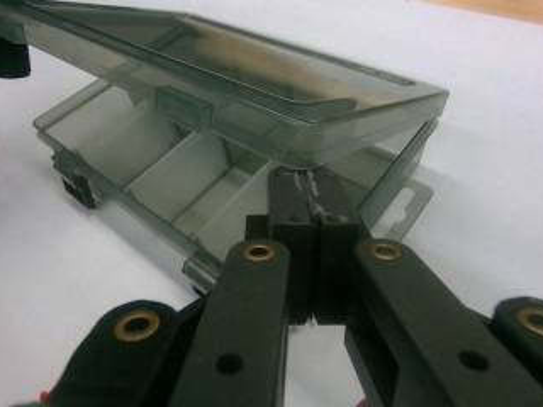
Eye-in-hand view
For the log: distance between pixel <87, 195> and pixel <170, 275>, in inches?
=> Around 2.8 in.
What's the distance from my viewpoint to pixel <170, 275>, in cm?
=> Approximately 19.3 cm.
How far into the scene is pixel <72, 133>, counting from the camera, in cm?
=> Looks like 21.8 cm.
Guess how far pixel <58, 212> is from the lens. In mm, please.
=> About 231 mm.
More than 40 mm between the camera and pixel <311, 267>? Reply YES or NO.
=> YES.
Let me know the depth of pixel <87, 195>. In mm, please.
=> Maybe 215 mm.
